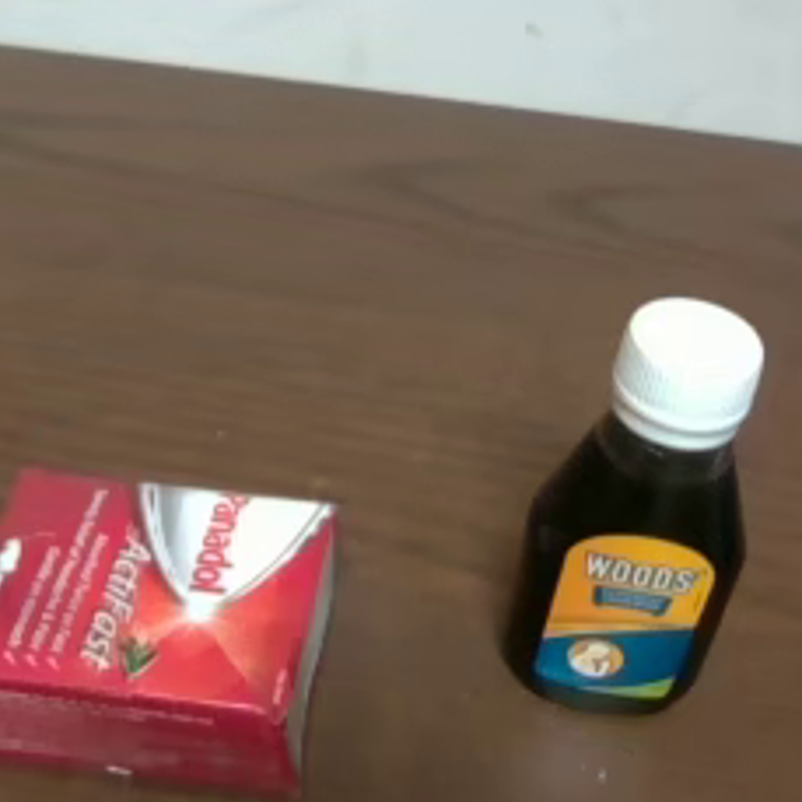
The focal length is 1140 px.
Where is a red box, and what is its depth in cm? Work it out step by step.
Location: (127, 653)
Opposite edges: (109, 769), (147, 484)
Span in pixels = √((147 − 109)² + (769 − 484)²) = 288 px
Physical span ≈ 7.1 cm
Depth = focal length × physical span ÷ span in pixels = 1140 × 7.1 ÷ 288 = 28.1 cm
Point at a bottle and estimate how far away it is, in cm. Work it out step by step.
Location: (635, 548)
Opposite edges: (552, 483), (739, 529)
Span in pixels = √((739 − 552)² + (529 − 483)²) = 193 px
Physical span ≈ 4.5 cm
Depth = focal length × physical span ÷ span in pixels = 1140 × 4.5 ÷ 193 = 26.6 cm
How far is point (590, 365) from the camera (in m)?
0.427
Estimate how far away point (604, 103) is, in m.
0.603
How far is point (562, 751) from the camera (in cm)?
29.0
